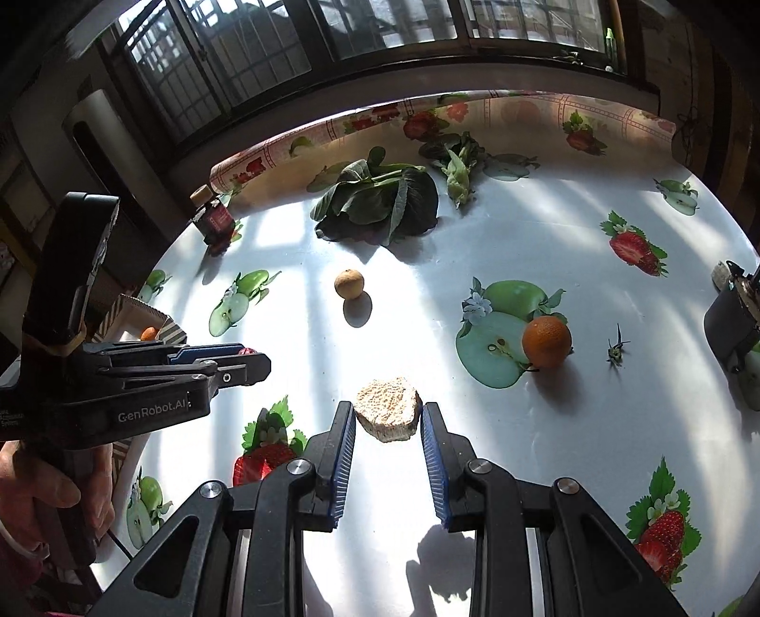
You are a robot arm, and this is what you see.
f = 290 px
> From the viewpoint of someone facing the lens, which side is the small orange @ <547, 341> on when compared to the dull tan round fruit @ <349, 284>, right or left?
Left.
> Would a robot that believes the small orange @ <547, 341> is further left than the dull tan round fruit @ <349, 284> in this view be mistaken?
Yes.
